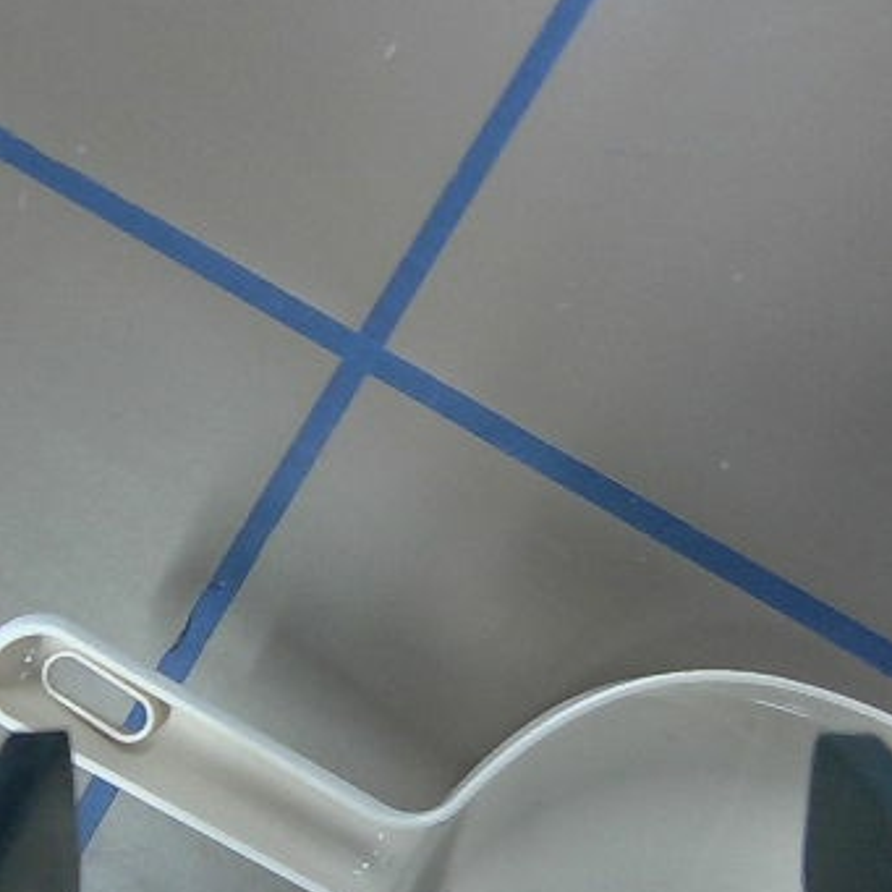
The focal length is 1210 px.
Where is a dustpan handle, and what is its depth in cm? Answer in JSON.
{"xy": [194, 765], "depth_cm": 39.8}
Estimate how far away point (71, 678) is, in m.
0.404
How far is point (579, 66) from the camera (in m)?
0.413
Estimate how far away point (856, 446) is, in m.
0.394
